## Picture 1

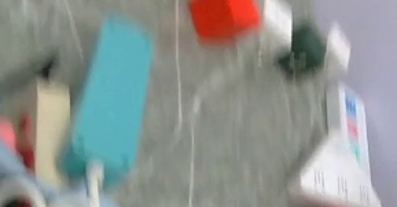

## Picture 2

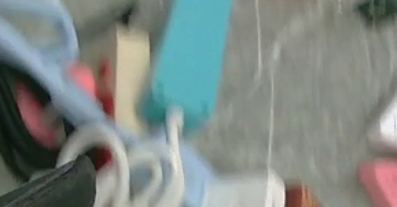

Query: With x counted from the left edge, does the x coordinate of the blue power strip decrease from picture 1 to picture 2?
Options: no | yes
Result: no
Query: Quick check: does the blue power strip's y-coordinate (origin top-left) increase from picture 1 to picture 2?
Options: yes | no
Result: no
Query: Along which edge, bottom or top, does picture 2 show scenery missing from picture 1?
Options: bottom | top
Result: bottom
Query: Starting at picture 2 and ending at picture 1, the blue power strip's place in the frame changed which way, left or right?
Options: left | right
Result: left
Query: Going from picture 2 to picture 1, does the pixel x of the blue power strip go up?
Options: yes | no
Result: no
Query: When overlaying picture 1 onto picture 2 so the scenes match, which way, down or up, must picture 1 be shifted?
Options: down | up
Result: up
